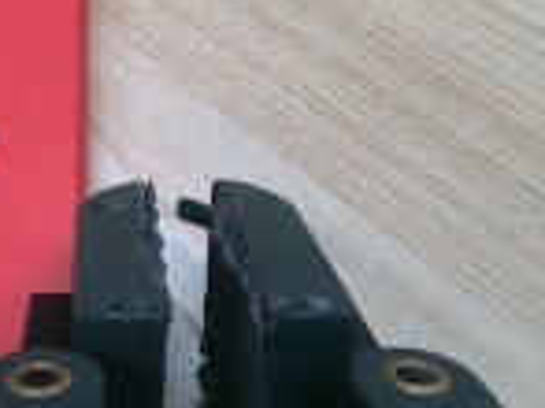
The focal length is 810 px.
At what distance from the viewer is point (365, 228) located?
123 mm

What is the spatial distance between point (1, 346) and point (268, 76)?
0.064m

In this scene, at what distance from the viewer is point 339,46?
0.140 meters

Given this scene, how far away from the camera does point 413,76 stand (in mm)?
138

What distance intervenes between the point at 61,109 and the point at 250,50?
0.037 metres

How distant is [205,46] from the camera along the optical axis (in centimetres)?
13.9

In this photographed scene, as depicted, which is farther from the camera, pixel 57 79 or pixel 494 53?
pixel 494 53

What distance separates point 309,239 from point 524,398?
4.4 centimetres

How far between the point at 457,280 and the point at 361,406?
56mm

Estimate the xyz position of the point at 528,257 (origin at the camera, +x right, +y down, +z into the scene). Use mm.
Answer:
(35, 8, 122)

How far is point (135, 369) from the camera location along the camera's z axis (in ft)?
0.232

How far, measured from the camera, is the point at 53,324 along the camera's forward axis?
7.9 centimetres

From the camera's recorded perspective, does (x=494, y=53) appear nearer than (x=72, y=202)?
No

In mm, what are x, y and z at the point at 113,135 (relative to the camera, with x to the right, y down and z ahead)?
(-26, -11, 128)

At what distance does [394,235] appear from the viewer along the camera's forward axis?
12.2 cm

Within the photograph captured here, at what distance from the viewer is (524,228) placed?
0.124 metres

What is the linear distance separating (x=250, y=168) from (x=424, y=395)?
6.4cm

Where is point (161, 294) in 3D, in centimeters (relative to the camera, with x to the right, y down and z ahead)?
(-1.0, 0.8, 7.3)

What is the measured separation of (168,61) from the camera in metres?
0.137

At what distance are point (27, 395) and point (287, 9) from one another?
97 mm
